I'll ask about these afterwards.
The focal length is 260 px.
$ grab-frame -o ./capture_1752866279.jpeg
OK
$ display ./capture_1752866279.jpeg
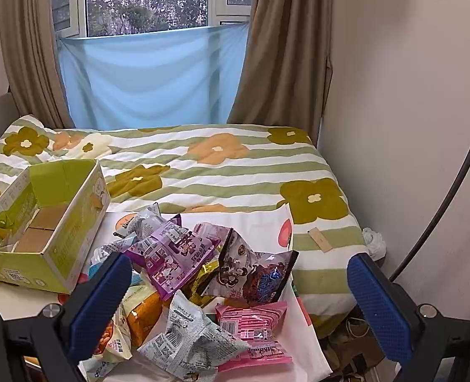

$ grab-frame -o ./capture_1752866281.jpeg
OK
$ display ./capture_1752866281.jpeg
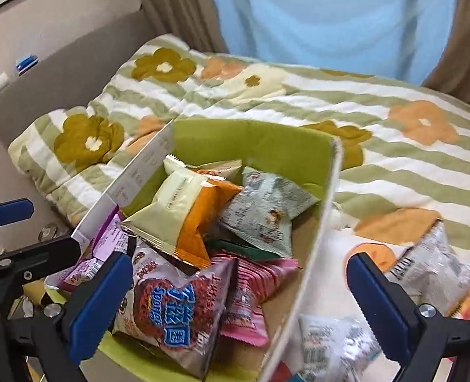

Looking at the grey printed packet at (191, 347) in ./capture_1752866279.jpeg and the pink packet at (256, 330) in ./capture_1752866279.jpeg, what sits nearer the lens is the grey printed packet.
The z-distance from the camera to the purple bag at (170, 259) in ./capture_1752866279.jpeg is 42.0 centimetres.
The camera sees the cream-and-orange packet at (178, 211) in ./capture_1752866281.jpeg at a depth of 27.9 centimetres.
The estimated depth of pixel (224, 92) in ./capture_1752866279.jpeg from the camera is 168.8 centimetres.
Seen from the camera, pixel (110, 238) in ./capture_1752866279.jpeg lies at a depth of 55.7 centimetres.
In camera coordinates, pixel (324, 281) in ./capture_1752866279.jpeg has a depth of 69.4 centimetres.
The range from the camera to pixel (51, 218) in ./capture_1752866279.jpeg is 58.4 centimetres.
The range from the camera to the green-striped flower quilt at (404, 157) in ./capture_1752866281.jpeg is 68.1 centimetres.
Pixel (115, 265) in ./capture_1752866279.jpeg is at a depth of 9.7 centimetres.
